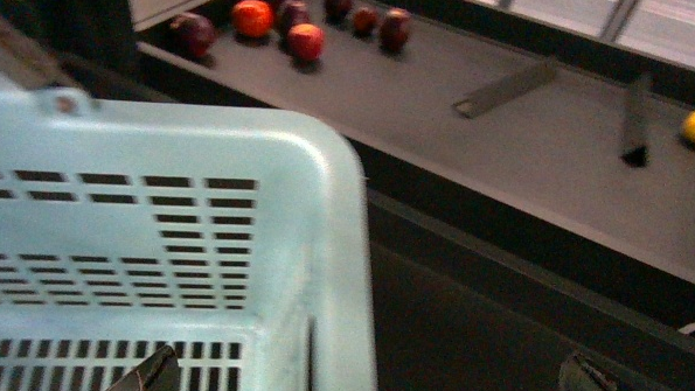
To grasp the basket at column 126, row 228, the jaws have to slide left.
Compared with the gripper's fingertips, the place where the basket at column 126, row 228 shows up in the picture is higher.
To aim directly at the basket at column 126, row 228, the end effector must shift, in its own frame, down.
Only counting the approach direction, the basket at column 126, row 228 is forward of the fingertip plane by 157 millimeters.
